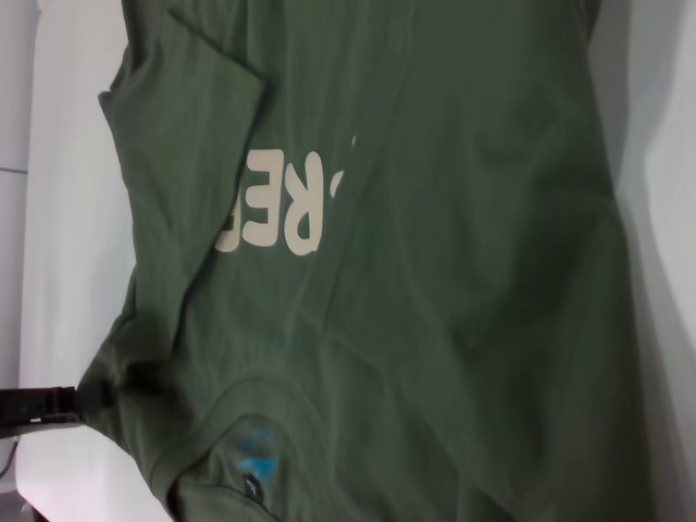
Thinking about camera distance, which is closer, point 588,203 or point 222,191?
point 588,203

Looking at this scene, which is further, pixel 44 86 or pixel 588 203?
pixel 44 86

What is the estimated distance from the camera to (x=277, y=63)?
1.193 ft

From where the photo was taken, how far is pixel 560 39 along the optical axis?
0.217m

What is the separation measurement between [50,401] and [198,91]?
26.3 centimetres

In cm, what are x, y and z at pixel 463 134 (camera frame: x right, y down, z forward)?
(4.0, -4.7, 24.2)

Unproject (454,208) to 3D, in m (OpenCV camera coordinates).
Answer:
(0.037, -0.021, 0.245)

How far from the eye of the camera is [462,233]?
0.787 feet

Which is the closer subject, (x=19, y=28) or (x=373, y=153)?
(x=373, y=153)

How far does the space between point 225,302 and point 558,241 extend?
24.7 centimetres

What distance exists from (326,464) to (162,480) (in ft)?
0.529

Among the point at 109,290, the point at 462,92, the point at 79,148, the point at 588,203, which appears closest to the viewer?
the point at 588,203

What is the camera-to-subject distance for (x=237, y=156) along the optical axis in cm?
39.0

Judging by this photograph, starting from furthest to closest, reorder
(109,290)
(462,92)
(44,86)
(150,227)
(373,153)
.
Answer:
(44,86), (109,290), (150,227), (373,153), (462,92)

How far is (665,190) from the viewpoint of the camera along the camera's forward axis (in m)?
0.194

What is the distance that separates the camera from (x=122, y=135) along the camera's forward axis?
19.75 inches

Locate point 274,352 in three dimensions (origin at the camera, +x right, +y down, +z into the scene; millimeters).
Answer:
(-43, 48, 355)

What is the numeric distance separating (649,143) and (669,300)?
47 mm

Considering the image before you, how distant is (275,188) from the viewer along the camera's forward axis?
0.366m

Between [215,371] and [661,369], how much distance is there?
0.281m

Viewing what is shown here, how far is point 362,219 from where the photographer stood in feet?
0.941

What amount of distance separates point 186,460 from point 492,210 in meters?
0.278

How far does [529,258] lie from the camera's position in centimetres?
21.7
